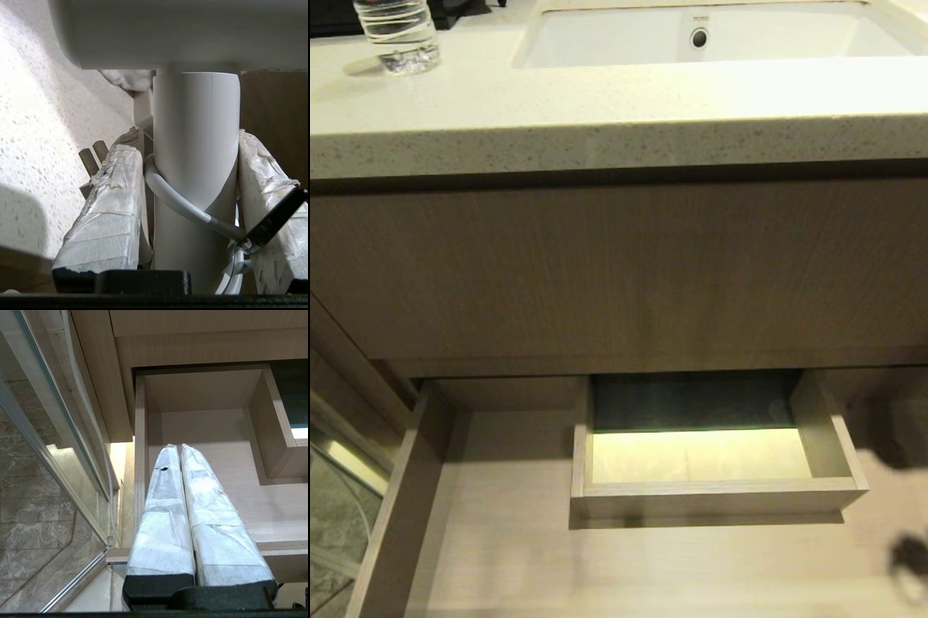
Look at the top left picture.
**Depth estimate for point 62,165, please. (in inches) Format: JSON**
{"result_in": 13.4}

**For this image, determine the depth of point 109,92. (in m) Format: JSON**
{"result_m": 0.523}

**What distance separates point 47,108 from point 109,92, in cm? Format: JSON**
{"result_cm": 18.4}

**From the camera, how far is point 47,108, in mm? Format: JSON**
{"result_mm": 356}

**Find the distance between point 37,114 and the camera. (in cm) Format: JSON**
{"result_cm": 33.7}

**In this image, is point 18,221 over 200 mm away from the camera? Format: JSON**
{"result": true}

